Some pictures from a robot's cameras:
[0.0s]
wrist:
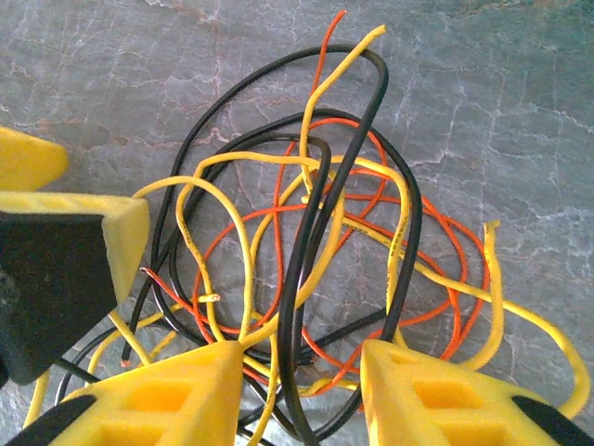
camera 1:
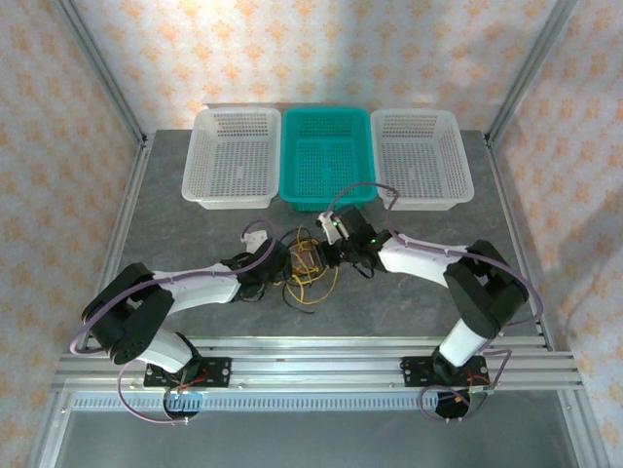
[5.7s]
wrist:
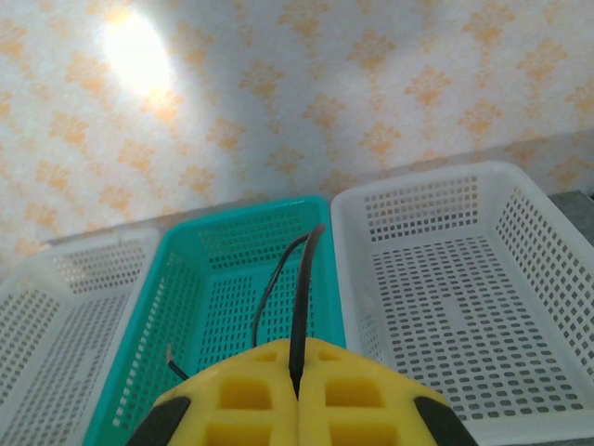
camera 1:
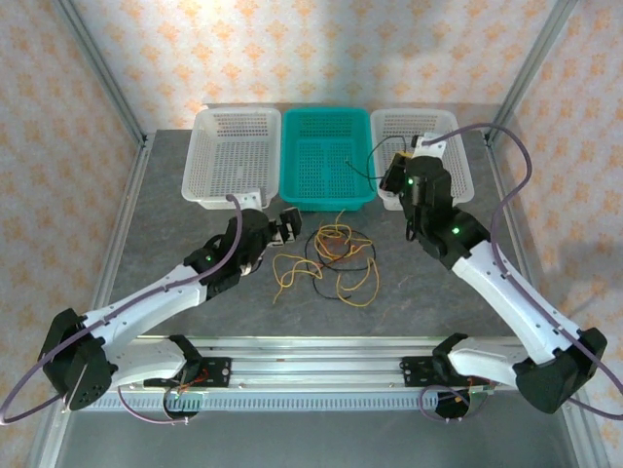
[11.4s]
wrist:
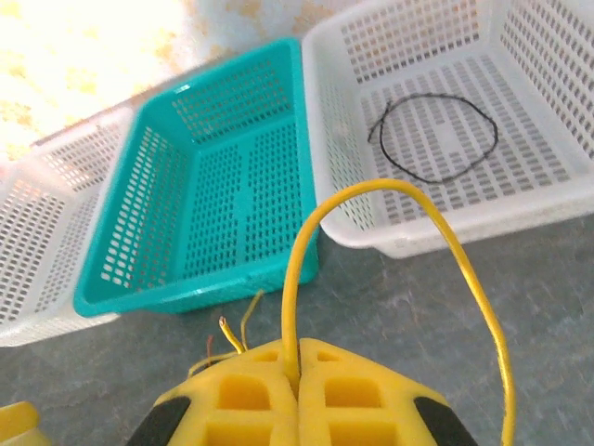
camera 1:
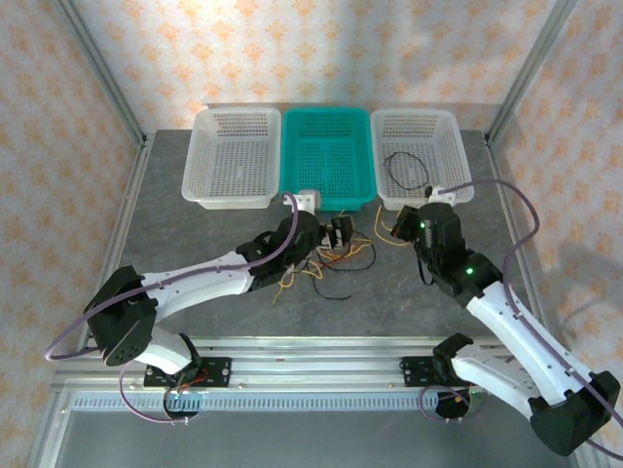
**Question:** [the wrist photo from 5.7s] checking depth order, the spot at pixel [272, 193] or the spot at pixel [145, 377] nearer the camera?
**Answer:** The spot at pixel [145, 377] sits closer.

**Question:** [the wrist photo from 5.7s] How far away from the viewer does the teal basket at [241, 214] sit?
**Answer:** About 22.2 in from the camera.

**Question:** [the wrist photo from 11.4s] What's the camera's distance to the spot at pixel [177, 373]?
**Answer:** The depth is 15.3 in.

